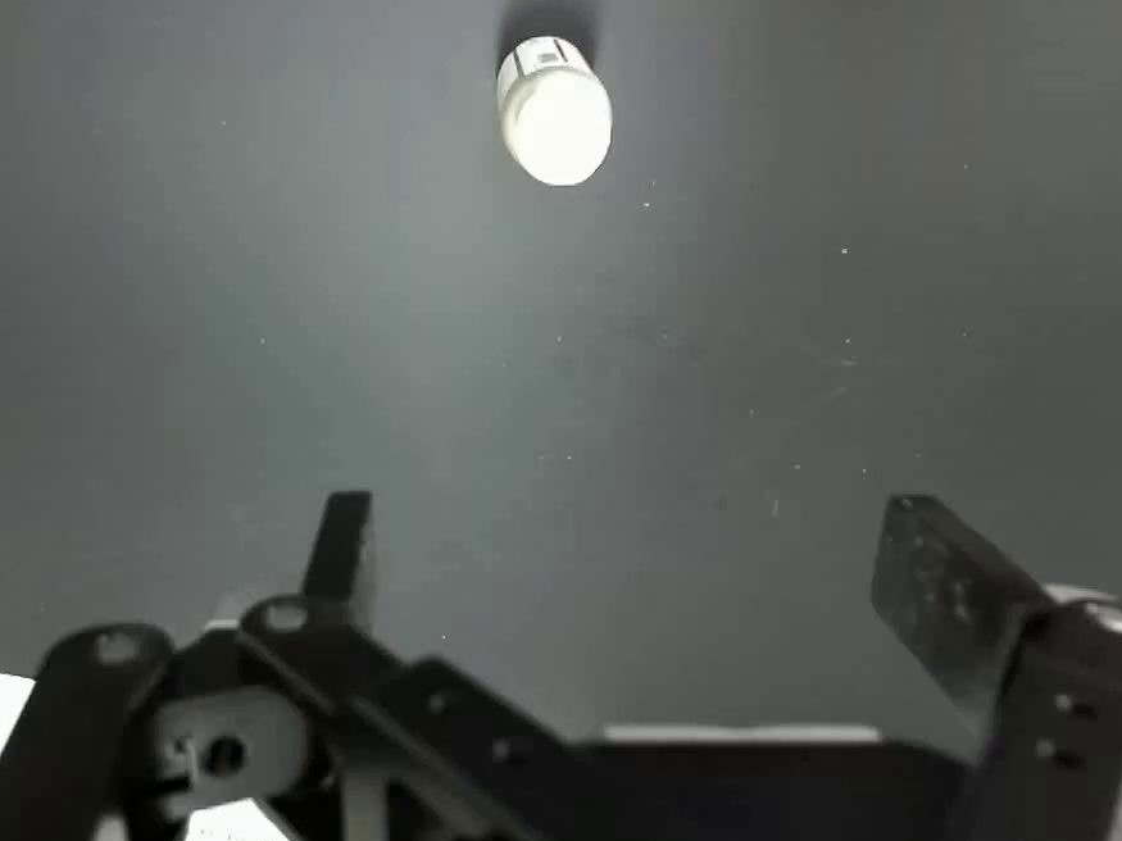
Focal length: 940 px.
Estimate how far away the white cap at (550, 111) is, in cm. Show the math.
Actual size ≈ 5.0 cm
Edges: (499, 111), (611, 111)
Size in pixels = 611 - 499 = 112 px
Depth = focal length × actual size / size in pixels = 940 × 5.0 / 112 = 42.0 cm
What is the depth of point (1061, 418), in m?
0.61
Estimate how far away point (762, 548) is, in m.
0.67
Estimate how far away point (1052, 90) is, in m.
0.50
